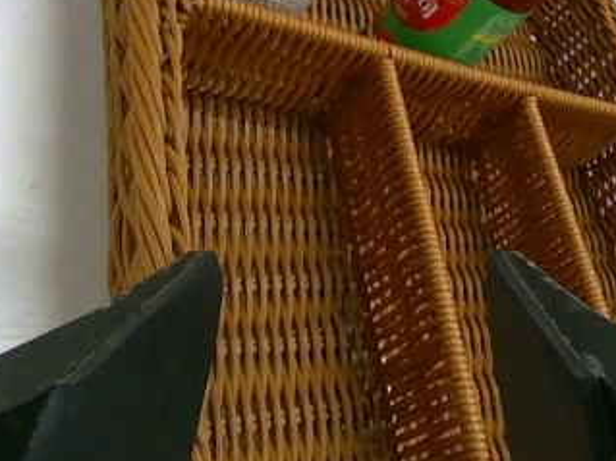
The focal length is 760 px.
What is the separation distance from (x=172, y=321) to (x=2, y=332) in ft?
0.494

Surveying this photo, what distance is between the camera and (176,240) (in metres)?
0.225

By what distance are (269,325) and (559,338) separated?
19.9cm

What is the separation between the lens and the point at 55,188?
0.279 m

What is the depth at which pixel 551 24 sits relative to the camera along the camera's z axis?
45.2 centimetres

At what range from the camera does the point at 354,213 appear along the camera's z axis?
31.9 cm

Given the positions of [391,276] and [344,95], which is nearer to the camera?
[391,276]

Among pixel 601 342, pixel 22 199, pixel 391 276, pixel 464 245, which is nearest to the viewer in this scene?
pixel 601 342

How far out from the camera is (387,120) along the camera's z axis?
30.0cm

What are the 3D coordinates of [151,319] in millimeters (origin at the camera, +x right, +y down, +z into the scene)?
(-22, 12, 111)

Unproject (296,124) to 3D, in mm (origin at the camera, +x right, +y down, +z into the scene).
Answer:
(-5, -48, 338)

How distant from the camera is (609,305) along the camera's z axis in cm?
38.6

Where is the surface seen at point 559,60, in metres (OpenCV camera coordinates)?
(0.155, -0.105, 0.447)

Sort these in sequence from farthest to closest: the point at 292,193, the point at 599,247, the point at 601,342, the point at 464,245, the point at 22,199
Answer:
1. the point at 599,247
2. the point at 464,245
3. the point at 292,193
4. the point at 22,199
5. the point at 601,342

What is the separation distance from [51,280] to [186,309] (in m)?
0.150

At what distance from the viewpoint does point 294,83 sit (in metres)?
0.319

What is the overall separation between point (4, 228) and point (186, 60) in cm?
9.1

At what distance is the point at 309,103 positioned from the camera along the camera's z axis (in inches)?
13.05

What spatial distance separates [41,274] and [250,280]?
73mm

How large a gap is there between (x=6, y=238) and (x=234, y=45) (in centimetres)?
10.8

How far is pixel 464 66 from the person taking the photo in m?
0.329

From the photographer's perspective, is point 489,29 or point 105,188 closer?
point 105,188
